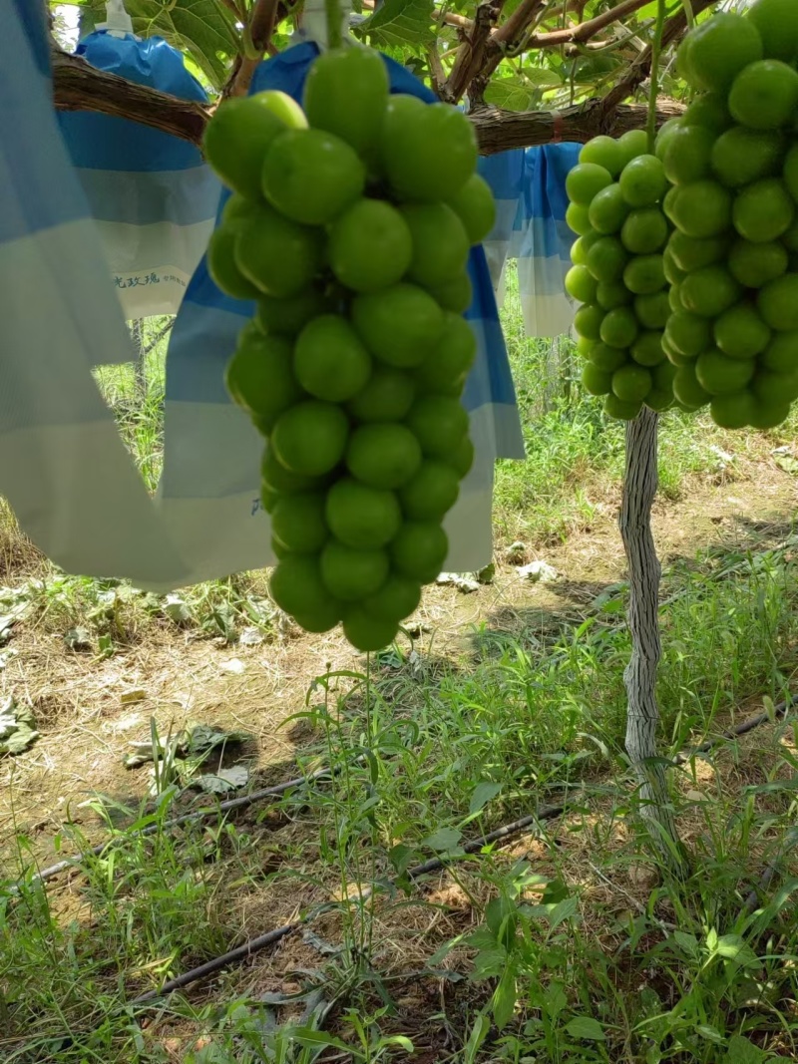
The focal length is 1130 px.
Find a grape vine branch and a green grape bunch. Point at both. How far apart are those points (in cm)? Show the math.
Grape vine branch: at (197, 116), depth ≈ 65.9 cm
Green grape bunch: at (353, 331), depth ≈ 40.4 cm
Offset in the image plane ≈ 19.9 cm
Depth offset = 65.9 − 40.4 = 25.5 cm
Total distance = √(offset in the image plane² + depth offset²) = √(19.9² + 25.5²) = 32.3 cm
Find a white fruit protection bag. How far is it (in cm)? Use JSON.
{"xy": [231, 435], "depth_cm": 66.3}
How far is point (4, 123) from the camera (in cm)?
58.3
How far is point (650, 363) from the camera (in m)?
0.57
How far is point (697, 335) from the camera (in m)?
0.49
